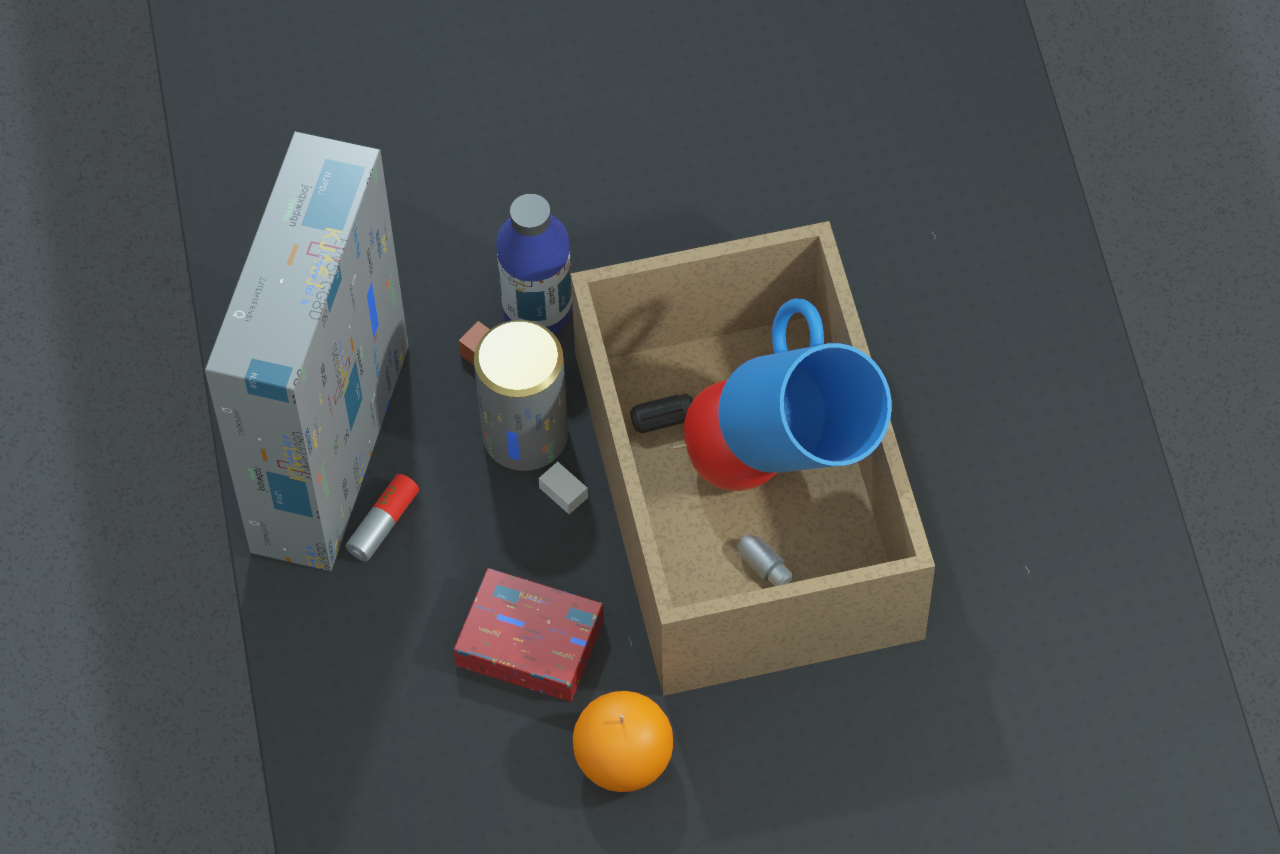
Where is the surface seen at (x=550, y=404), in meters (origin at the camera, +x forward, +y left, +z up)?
(2.518, 0.067, 0.017)

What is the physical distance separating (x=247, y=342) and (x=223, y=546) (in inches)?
49.38

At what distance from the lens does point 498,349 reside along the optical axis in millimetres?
2504

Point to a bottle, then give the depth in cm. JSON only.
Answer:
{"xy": [534, 265], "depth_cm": 256.3}

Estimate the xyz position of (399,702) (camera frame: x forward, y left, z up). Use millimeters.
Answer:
(2500, 177, -203)

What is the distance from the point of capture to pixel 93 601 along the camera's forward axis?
11.586 ft

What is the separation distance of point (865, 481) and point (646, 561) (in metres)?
0.233

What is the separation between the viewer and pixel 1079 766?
246.7 cm

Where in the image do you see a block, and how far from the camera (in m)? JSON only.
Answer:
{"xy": [563, 487], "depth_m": 2.568}

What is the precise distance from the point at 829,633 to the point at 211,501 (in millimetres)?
1265

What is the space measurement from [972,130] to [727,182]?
0.671ft

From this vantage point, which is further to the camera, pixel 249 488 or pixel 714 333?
pixel 714 333

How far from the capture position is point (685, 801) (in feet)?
8.064

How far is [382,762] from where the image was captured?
2.476 metres

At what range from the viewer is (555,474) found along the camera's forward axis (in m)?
2.573

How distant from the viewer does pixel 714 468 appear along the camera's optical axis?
2526 mm

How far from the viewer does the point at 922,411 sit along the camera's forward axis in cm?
261.4

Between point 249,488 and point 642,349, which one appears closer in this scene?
point 249,488

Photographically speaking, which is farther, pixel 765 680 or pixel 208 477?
pixel 208 477
